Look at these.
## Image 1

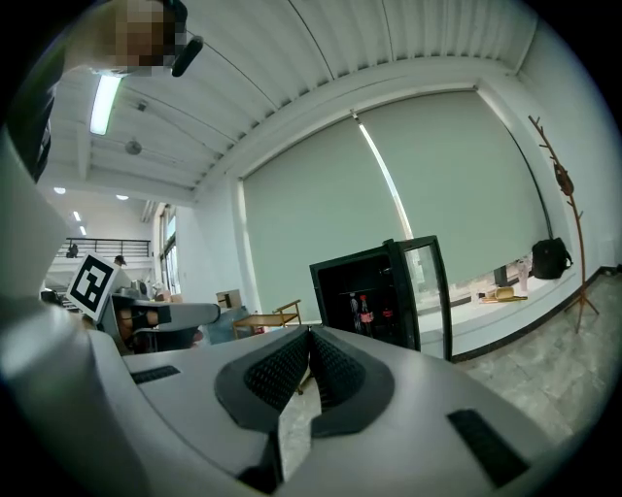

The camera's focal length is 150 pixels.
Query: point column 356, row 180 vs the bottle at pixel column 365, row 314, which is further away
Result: Point column 356, row 180
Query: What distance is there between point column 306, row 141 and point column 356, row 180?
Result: 0.85 m
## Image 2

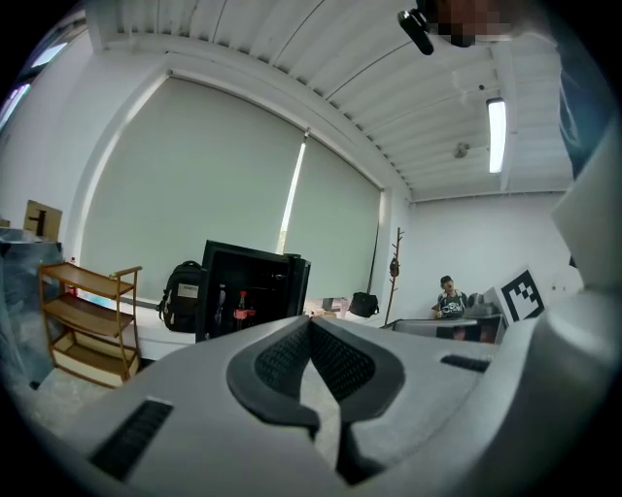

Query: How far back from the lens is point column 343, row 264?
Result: 1.94 m
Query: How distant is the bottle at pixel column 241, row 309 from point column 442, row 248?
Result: 3.34 m
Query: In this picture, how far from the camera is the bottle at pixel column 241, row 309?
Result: 0.62 m
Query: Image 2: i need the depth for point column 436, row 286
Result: 2.24 m
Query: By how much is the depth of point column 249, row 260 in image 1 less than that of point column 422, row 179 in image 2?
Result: 0.55 m
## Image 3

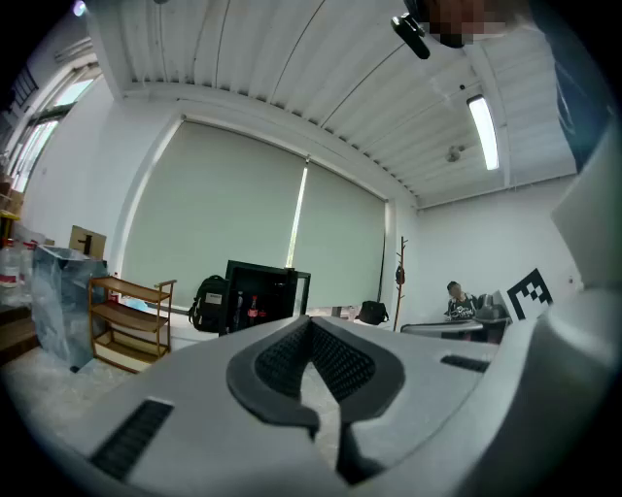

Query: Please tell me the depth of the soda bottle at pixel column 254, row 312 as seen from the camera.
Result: 0.84 m
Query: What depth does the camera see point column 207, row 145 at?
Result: 1.26 m
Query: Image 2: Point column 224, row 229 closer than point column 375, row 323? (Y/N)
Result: Y
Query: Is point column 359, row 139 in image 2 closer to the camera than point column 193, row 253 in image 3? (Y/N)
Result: N
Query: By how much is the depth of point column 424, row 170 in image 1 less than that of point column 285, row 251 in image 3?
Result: 0.63 m
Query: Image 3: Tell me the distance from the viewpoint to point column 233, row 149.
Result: 1.41 m
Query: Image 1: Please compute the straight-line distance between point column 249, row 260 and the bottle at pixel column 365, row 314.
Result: 1.54 m
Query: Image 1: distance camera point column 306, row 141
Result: 1.51 m
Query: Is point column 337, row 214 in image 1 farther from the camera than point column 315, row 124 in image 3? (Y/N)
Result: N
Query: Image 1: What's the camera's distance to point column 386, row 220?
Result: 1.16 m
